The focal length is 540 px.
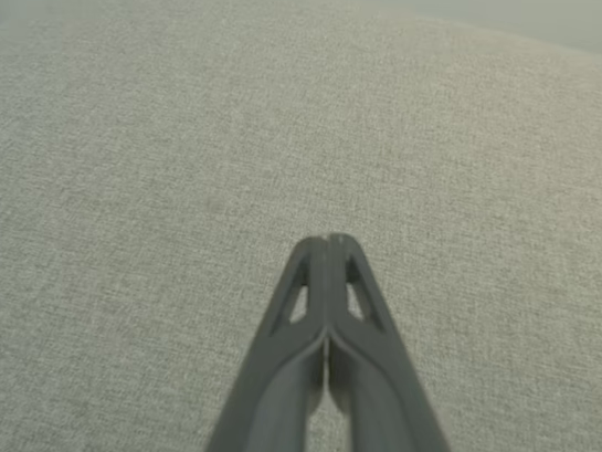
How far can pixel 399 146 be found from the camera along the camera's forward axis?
0.284 meters

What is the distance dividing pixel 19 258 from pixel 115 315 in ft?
0.157

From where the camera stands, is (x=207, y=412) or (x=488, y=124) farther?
(x=488, y=124)

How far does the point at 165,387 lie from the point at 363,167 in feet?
0.467

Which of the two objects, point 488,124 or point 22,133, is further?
point 488,124

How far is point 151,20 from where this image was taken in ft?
1.238

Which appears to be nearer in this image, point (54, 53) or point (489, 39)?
point (54, 53)

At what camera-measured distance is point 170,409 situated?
0.582ft

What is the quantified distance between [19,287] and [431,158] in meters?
0.199

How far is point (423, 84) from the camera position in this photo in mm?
341

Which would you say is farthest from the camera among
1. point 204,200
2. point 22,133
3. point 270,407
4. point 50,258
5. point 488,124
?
point 488,124

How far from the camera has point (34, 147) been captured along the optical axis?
0.255 meters

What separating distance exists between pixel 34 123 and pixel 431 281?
208 millimetres

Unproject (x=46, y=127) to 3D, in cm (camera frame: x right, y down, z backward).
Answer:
(-12.7, -4.9, -26.8)

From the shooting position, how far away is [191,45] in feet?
1.136

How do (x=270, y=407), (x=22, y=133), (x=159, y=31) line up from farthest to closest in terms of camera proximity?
1. (x=159, y=31)
2. (x=22, y=133)
3. (x=270, y=407)

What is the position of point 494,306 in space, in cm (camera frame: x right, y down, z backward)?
(7.8, 3.3, -21.7)

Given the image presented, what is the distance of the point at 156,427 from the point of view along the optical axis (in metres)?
0.174

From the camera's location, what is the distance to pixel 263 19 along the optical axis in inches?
15.54

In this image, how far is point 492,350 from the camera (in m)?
0.204

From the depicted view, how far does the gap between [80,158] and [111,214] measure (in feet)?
0.138

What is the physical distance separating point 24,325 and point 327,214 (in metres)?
0.127

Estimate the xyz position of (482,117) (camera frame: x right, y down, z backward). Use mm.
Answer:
(107, -64, -317)
